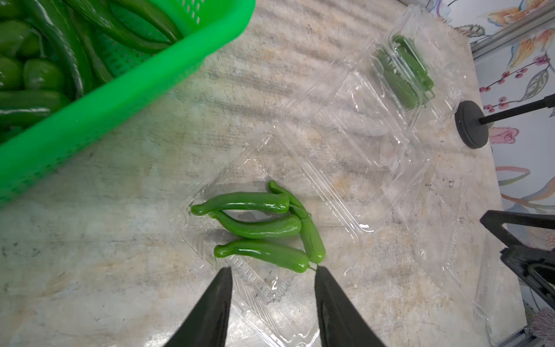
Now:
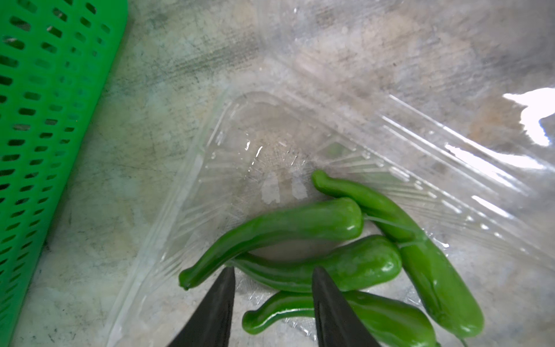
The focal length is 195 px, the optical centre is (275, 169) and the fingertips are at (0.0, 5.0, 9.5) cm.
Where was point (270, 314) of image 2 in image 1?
[231, 249]
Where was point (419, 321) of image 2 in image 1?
[303, 255]
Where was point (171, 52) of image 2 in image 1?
[214, 93]
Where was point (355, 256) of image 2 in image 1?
[283, 219]
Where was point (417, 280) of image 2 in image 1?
[305, 235]
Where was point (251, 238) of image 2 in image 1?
[233, 201]
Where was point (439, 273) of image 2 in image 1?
[313, 233]
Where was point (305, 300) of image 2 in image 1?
[252, 243]
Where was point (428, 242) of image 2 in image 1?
[312, 220]
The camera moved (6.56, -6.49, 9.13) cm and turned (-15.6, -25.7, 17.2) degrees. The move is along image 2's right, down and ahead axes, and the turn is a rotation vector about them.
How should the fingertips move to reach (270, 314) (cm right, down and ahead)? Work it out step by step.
Same point in image 1: (231, 249)
Lens distortion: small
With the camera's turn undone = (231, 249) rotated by (15.6, 25.7, -17.2) degrees = (336, 189)
Disparity in y = 189 - 314 = -125 px
Pixels from centre = 189 - 169 = 20 px
Depth = (focal length * move down - pixels from centre * move ahead) / disparity = (195 * (-6.49) - 20 * 9.13) / (-125) = (-1265.55 - 182.6) / (-125) = -1448.15 / (-125) = 11.6 cm
Right of the camera ~ -0.2 cm
Down from the camera ~ 8.1 cm
From the fingertips = (right, down, depth) - fingertips = (-0.2, 8.1, 11.6) - (0.0, 5.0, 9.5) = (-0.2, 3.1, 2.1) cm
Between the fingers? no
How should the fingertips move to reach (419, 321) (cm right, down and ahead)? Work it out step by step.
Same point in image 1: (303, 255)
Lens distortion: small
With the camera's turn undone = (303, 255) rotated by (15.6, 25.7, -17.2) degrees = (420, 181)
Disparity in y = 181 - 321 = -140 px
Pixels from centre = 181 - 169 = 12 px
Depth = (focal length * move down - pixels from centre * move ahead) / disparity = (195 * (-6.49) - 12 * 9.13) / (-140) = (-1265.55 - 109.56) / (-140) = -1375.11 / (-140) = 9.8 cm
Right of the camera ~ 7.4 cm
Down from the camera ~ 7.3 cm
From the fingertips = (right, down, depth) - fingertips = (7.4, 7.3, 9.8) - (0.0, 5.0, 9.5) = (7.4, 2.3, 0.3) cm
Between the fingers? no
